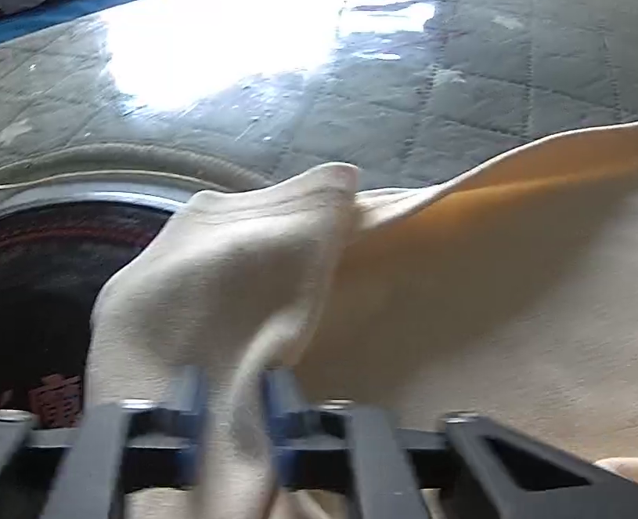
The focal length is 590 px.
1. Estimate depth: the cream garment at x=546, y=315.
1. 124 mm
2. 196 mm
2.
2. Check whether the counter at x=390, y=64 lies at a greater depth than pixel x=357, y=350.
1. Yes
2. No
1.
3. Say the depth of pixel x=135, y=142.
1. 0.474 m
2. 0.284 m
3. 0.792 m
2.
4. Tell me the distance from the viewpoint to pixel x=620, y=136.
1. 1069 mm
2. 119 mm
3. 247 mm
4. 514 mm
3.
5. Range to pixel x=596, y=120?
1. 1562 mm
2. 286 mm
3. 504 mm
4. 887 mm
2.
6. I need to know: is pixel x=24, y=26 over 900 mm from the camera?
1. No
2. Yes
2.
